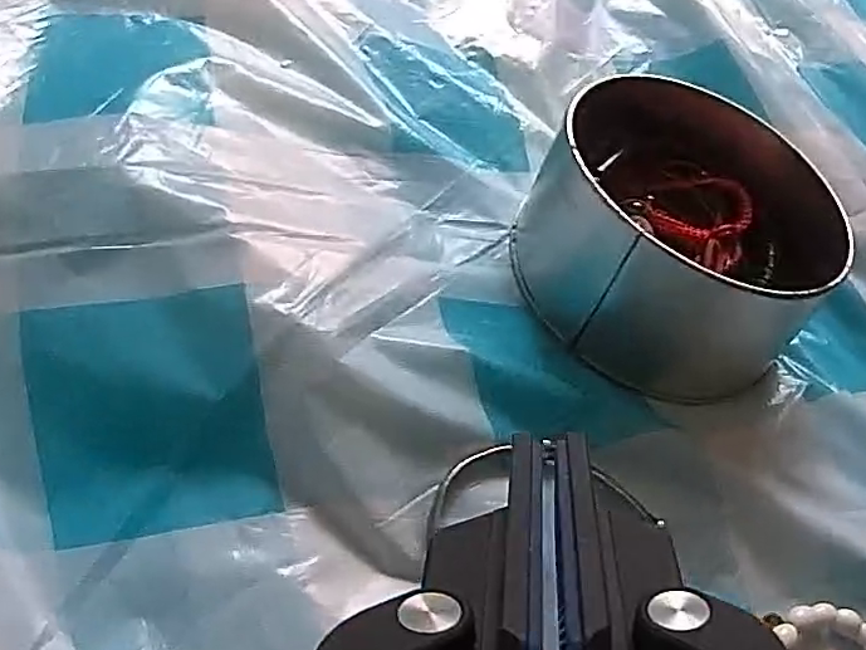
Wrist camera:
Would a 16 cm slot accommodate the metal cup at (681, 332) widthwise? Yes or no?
Yes

